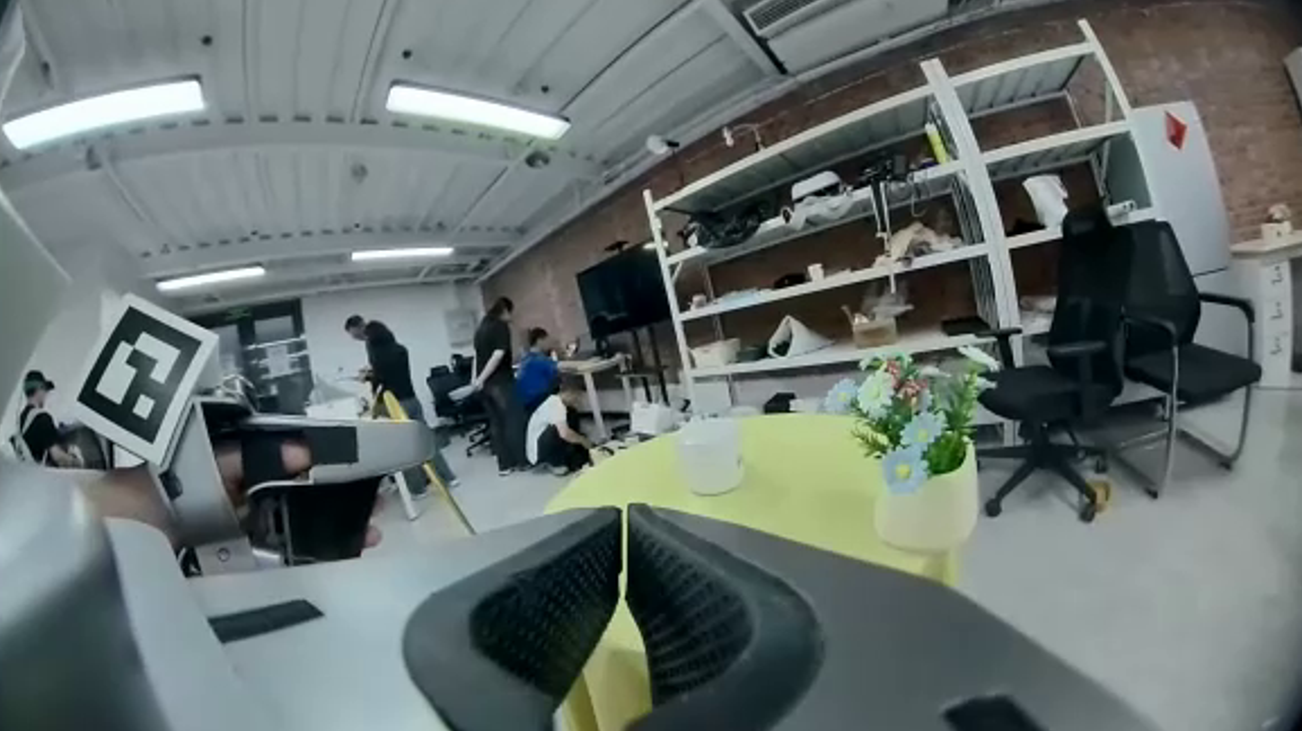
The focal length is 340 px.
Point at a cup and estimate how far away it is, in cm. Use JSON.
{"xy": [707, 452], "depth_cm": 48.7}
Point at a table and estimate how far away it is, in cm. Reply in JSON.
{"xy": [795, 490], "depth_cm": 45.0}
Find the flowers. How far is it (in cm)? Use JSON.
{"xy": [919, 434], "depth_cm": 23.8}
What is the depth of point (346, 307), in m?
4.952
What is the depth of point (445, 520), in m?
2.280
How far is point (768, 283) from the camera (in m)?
2.755
